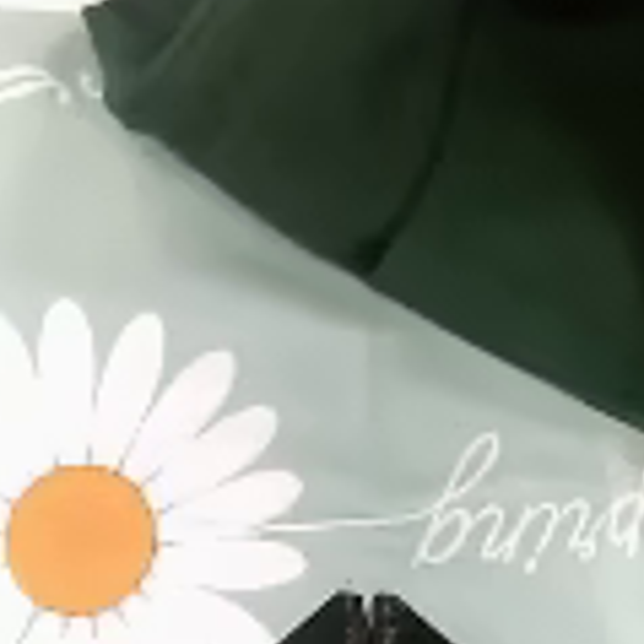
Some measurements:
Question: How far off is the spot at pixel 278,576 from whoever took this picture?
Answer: 34.4cm

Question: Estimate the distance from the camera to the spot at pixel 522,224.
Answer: 37.3cm

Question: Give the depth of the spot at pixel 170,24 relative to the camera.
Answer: 34.0cm

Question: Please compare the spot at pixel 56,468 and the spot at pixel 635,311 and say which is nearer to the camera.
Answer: The spot at pixel 56,468

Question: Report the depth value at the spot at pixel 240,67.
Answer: 34.1cm

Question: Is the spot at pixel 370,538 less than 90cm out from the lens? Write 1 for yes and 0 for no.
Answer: 1

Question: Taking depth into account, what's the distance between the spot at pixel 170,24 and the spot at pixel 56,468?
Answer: 11.6cm

